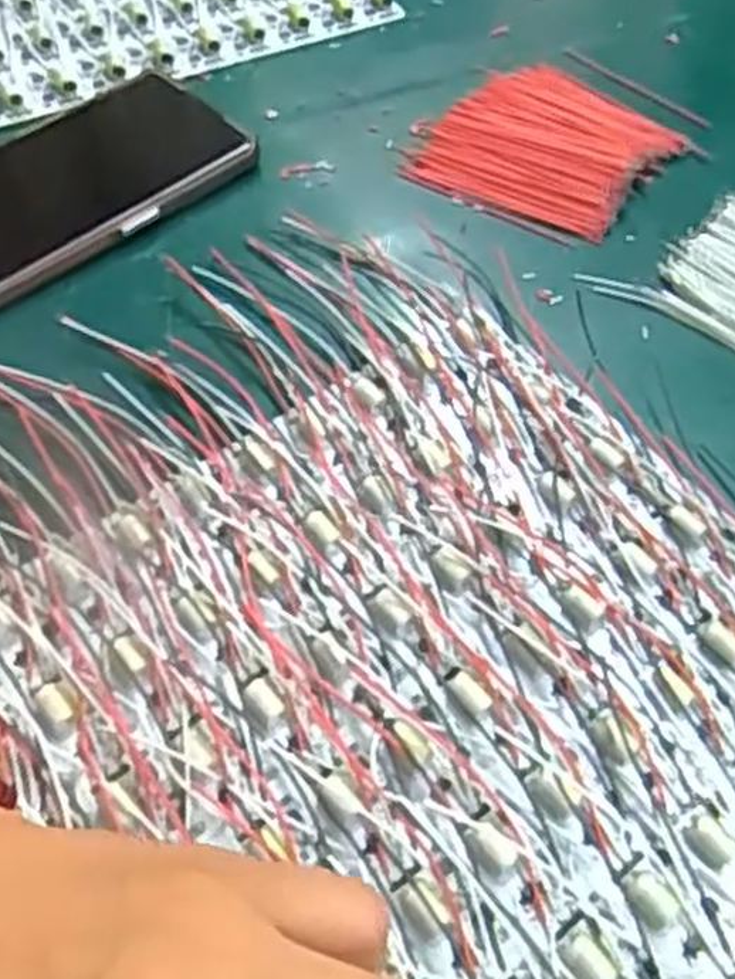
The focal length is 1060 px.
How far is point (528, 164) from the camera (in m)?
0.439
